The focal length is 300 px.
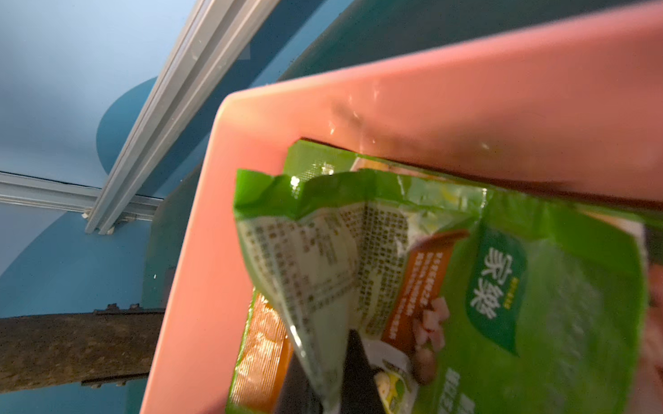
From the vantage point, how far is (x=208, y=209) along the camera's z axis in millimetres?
149

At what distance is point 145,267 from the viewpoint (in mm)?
506

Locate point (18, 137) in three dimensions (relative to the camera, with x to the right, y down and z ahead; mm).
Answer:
(-374, -77, 336)

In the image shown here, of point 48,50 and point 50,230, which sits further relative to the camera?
point 50,230

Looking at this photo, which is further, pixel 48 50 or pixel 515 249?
pixel 48 50

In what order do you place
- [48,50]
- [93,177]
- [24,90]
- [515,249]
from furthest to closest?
[93,177], [24,90], [48,50], [515,249]

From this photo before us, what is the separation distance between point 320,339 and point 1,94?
0.412 metres

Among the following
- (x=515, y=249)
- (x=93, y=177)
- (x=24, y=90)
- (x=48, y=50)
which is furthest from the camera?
(x=93, y=177)

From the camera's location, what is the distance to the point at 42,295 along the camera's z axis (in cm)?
43.4

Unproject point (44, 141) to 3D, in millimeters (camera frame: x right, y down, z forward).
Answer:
(-356, -75, 350)

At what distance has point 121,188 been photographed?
0.385 m

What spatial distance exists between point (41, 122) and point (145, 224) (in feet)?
0.812

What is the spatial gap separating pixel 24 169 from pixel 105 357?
0.992 ft

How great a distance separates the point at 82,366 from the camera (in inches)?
10.47

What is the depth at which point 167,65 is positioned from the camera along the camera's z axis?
25.3 cm

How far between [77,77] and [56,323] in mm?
214

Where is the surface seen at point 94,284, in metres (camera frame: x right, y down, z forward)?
(-0.383, 0.116, 0.475)

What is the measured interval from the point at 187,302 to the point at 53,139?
1.173 ft

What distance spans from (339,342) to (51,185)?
0.552m

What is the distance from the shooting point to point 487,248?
96 millimetres

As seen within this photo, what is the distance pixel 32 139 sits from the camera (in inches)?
13.55

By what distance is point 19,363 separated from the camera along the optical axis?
0.235 meters
